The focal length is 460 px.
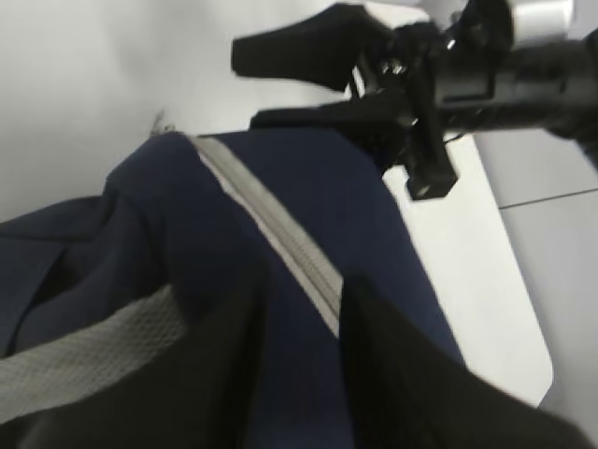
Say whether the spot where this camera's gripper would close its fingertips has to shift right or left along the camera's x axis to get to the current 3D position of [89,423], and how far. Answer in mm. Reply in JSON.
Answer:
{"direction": "left", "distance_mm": 27}

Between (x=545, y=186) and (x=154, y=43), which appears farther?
(x=545, y=186)

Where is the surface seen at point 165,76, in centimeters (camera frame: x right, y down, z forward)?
(-10.8, -10.8, 37.6)

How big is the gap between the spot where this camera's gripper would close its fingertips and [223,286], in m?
0.03

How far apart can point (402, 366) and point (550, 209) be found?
2.561ft

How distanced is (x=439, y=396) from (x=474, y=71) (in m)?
0.19

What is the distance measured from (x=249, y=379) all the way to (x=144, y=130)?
0.29 m

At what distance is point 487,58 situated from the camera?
0.22 meters

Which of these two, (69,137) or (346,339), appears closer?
(346,339)

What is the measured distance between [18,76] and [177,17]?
147 millimetres

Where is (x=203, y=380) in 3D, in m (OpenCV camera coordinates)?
(-0.014, 0.025, 0.069)

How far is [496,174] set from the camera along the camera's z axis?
0.80 meters

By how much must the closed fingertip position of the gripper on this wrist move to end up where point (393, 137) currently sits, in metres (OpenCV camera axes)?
(0.039, -0.063, 0.082)

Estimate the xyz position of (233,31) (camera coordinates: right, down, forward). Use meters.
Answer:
(-0.062, -0.168, 0.436)

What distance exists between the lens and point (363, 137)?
19.9 centimetres

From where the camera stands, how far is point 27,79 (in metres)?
0.31

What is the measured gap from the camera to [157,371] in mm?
71

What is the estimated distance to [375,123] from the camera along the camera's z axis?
196 millimetres

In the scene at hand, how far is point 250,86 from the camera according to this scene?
1.415ft

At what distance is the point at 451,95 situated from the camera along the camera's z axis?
0.22 meters

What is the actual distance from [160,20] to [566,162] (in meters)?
0.64

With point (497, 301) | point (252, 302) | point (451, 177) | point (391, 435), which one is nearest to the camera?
point (391, 435)

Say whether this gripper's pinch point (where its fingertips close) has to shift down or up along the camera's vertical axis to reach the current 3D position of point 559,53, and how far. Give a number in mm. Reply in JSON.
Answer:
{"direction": "up", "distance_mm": 108}

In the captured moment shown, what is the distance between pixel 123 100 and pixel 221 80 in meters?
0.10

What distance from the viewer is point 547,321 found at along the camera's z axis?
78.0 centimetres

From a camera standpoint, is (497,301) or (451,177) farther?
(497,301)

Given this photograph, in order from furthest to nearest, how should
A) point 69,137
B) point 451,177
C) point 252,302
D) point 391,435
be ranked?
point 69,137 → point 451,177 → point 252,302 → point 391,435
